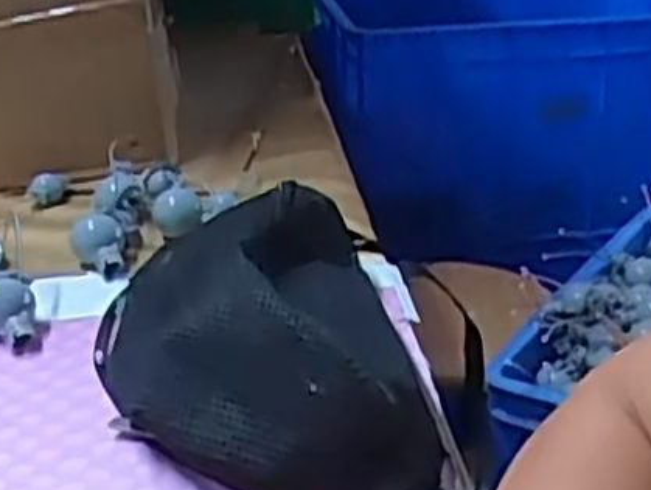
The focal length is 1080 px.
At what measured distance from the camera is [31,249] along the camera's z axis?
2.739 ft

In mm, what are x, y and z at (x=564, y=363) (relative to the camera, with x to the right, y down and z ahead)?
(214, 106, 969)

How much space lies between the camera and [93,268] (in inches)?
30.47

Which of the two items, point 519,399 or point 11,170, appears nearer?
point 519,399

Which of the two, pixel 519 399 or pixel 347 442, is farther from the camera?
pixel 519 399

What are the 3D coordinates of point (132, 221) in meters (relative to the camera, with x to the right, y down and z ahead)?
(-0.145, -0.018, 0.820)

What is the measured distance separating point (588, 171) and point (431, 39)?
329 millimetres

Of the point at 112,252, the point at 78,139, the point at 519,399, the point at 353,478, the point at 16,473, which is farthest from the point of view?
the point at 78,139

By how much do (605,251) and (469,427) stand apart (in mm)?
319

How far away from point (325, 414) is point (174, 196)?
1.201 ft

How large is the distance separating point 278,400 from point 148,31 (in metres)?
0.528

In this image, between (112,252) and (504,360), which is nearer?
(112,252)

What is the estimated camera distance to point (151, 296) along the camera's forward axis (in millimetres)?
606

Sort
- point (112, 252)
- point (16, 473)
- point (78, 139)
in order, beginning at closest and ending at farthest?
point (16, 473) < point (112, 252) < point (78, 139)

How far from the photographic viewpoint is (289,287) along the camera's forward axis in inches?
22.30

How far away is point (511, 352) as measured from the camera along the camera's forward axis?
0.968 m

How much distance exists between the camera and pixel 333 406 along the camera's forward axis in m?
0.502

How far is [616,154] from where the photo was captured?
1.700 m

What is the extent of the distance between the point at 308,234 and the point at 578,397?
272 mm

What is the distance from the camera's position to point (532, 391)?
0.945 meters

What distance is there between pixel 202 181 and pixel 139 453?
38.7 centimetres

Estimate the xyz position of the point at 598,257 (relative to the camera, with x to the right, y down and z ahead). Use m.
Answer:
(0.289, 0.013, 1.136)

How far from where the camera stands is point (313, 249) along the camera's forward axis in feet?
2.061
